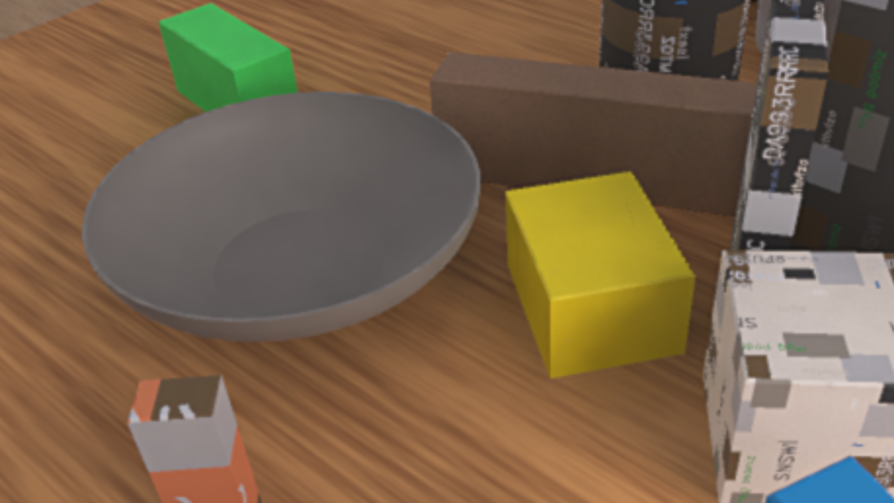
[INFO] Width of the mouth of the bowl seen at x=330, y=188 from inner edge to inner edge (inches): 5.5
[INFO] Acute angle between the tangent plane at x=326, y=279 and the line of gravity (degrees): 90
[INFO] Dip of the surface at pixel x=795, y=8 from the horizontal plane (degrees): 0
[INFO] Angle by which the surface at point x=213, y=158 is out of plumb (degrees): 45
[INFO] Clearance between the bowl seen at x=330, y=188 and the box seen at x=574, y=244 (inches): 0.4
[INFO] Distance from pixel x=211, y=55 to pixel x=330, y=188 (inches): 3.5
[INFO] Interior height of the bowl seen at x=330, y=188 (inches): 1.3
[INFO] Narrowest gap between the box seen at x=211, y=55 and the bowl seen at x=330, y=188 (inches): 1.0
